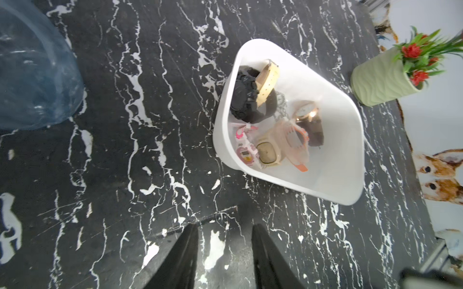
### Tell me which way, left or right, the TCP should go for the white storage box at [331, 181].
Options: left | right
right

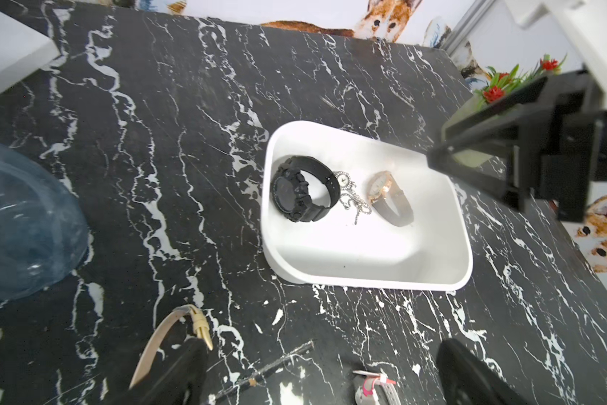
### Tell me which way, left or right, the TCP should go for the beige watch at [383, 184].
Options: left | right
right

